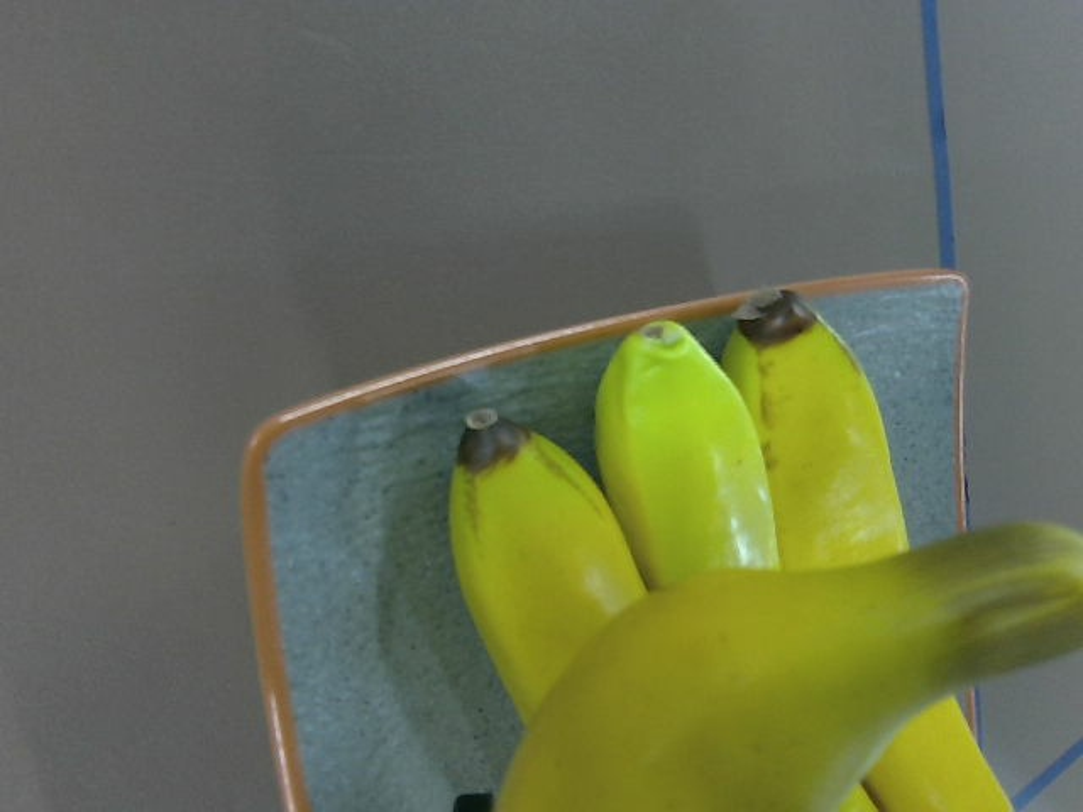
estimated width of the yellow-green fruit at pixel [674, 432]: 3.4 centimeters
the banana at pixel [547, 570] breadth: 3.4 centimeters
physical length of the banana at pixel [547, 570]: 5.0 centimeters
depth of the yellow-green fruit at pixel [674, 432]: 15.9 centimeters
estimated 3D distance, the yellow-green fruit at pixel [674, 432] to the plate at pixel [390, 709]: 8.3 centimeters
the yellow-green fruit at pixel [674, 432] overall length: 5.2 centimeters
